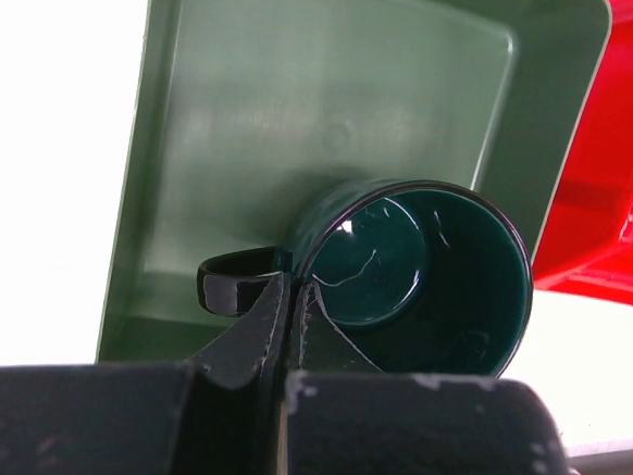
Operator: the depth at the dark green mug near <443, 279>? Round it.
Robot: 0.19 m
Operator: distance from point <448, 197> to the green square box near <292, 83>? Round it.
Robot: 0.10 m
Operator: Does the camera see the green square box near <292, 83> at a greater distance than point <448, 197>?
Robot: Yes
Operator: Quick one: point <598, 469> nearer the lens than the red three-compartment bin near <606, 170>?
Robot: No
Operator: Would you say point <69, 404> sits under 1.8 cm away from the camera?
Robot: No
